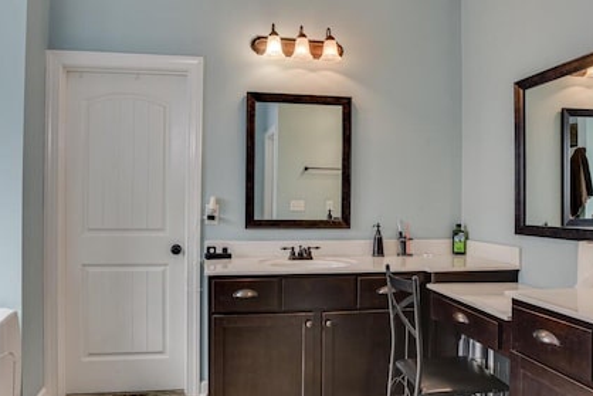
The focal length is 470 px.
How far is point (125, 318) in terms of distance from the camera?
2.90m

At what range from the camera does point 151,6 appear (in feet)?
9.37

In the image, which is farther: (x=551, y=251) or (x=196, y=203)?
(x=196, y=203)

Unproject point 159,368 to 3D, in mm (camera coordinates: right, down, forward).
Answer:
(-875, 1084, 2935)

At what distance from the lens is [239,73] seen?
2.94 m

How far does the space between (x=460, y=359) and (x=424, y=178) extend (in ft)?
4.17

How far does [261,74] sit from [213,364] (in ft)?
5.75

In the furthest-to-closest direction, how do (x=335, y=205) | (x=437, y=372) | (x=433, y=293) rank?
(x=335, y=205)
(x=433, y=293)
(x=437, y=372)

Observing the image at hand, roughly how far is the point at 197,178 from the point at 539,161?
6.31 ft

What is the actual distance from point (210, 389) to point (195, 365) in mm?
558

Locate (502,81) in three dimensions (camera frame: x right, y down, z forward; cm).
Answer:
(122, -69, 280)

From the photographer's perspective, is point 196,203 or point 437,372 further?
point 196,203

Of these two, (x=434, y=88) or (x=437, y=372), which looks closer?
(x=437, y=372)

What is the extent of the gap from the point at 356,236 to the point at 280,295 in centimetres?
86

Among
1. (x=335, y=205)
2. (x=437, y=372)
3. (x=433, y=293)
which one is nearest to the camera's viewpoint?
(x=437, y=372)

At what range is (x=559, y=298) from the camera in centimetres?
173

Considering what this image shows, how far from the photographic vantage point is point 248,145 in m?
2.90

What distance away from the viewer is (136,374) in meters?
2.92

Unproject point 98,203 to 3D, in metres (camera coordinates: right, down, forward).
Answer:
(-1.24, 0.04, 2.86)

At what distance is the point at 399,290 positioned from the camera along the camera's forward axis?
7.52 ft

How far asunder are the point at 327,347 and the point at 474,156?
1.58 m

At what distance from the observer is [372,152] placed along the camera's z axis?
3.09 meters

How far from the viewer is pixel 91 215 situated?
2855 millimetres
